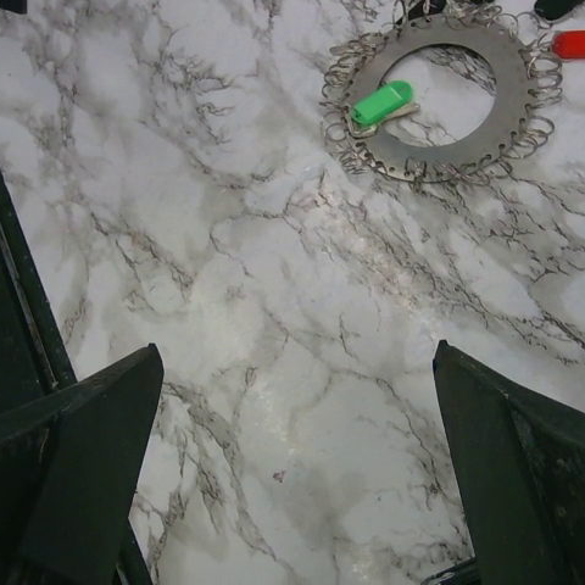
Input: Which side should I shove the green key at (x=395, y=94) from, left or right, so it slides out of the frame across the more distant side edge?
Output: Right
Input: Where, left or right, would the green key at (x=395, y=94) be in a left-right mirrored copy of the picture?
Output: Left
